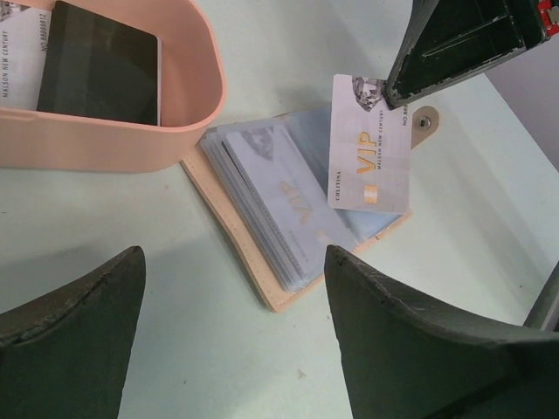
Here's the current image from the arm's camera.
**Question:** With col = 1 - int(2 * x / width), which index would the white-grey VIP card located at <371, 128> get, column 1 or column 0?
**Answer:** column 0

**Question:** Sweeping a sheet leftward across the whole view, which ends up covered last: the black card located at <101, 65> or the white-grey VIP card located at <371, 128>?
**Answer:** the black card

